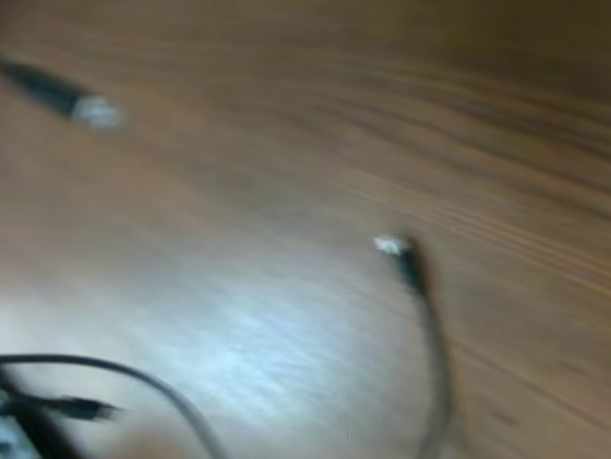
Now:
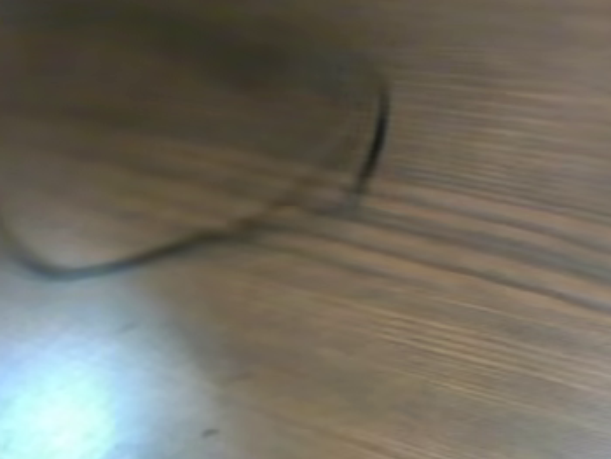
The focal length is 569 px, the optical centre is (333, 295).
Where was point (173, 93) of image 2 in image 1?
[538, 30]
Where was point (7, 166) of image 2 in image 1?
[331, 102]
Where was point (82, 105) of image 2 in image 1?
[424, 41]
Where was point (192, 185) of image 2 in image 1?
[542, 140]
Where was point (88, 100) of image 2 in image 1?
[431, 35]
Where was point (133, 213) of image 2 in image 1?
[462, 164]
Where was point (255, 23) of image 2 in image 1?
out of view
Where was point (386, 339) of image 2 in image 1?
out of view
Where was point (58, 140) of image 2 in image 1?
[390, 77]
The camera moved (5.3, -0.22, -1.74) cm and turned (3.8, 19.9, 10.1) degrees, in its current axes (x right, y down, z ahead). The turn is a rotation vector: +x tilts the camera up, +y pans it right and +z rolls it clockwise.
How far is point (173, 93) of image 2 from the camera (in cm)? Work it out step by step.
Match in image 1: (538, 30)
Lens distortion: small
Corrected for the turn = (538, 30) rotated by (-3.8, -19.9, -10.1) degrees = (288, 73)
Shift in x = 288 − 173 = 115 px
Pixels from centre = 288 − 333 = -45 px
Depth = (focal length × move right − pixels from centre × move ahead) ÷ shift = (569 × 5.3 − (-45) × (-1.74)) ÷ 115 = (3015.7 − 78.3) ÷ 115 = 2937.4 ÷ 115 = 25.5 cm
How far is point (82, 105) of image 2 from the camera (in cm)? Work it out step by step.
Match in image 1: (424, 41)
Lens distortion: small
Corrected for the turn = (424, 41) rotated by (-3.8, -19.9, -10.1) degrees = (183, 87)
Shift in x = 183 − 82 = 101 px
Pixels from centre = 183 − 333 = -150 px
Depth = (focal length × move right − pixels from centre × move ahead) ÷ shift = (569 × 5.3 − (-150) × (-1.74)) ÷ 101 = (3015.7 − 261) ÷ 101 = 2754.7 ÷ 101 = 27.3 cm
